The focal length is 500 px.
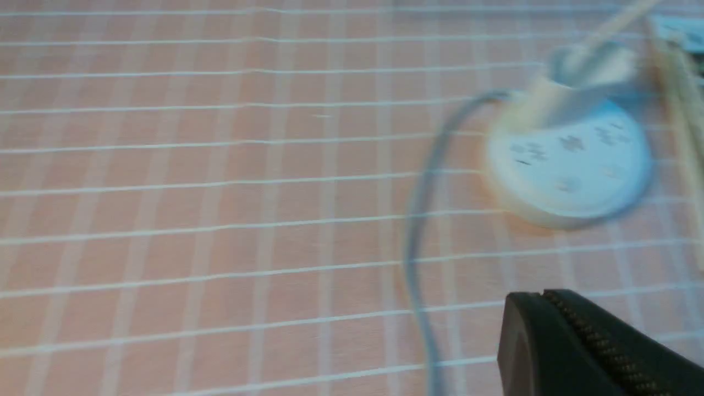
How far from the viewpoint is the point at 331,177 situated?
1.444ft

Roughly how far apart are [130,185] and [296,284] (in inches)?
6.72

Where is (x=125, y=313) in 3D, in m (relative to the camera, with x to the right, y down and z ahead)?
(-0.172, 0.083, 0.375)

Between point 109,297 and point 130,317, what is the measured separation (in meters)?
0.02

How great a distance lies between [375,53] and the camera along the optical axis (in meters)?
0.51

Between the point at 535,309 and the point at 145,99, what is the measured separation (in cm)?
45.5

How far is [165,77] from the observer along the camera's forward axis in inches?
19.19

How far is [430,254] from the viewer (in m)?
0.41

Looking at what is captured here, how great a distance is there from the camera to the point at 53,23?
51.7 centimetres

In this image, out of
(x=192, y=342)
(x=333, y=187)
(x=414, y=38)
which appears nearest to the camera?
(x=192, y=342)

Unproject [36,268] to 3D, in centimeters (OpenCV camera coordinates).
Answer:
(-24.8, 5.0, 38.9)

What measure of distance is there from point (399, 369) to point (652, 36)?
1.461 feet

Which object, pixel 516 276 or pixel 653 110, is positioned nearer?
pixel 516 276

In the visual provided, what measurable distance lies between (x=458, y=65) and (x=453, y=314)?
26.1cm

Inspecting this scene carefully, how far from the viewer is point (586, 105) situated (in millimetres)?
421

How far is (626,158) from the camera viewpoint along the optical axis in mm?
425

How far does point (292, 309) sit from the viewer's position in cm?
38.2

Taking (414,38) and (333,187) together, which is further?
(414,38)

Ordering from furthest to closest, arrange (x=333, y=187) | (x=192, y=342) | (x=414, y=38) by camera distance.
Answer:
(x=414, y=38), (x=333, y=187), (x=192, y=342)

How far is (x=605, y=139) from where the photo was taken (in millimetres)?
433

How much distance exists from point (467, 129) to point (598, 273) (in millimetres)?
169

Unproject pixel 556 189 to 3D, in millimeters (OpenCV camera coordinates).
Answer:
(167, -12, 410)
